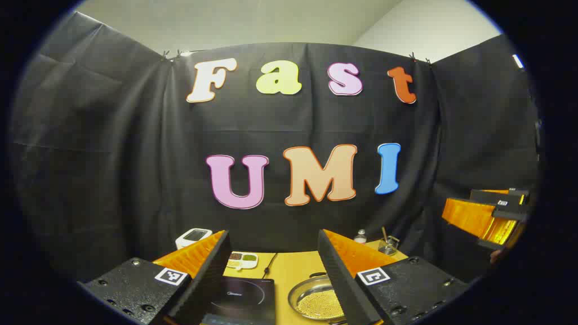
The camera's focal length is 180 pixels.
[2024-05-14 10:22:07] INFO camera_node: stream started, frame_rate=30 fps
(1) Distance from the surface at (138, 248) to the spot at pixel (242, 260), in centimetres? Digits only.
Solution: 51.8
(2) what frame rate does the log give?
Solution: 30 fps
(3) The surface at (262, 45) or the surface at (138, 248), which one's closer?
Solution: surface at (138, 248)
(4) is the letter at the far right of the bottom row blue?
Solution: yes, it's blue
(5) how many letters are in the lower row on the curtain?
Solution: there are three letters in the lower row.
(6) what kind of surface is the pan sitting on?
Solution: it's sitting on a light yellowish wooden-looking tabletop.
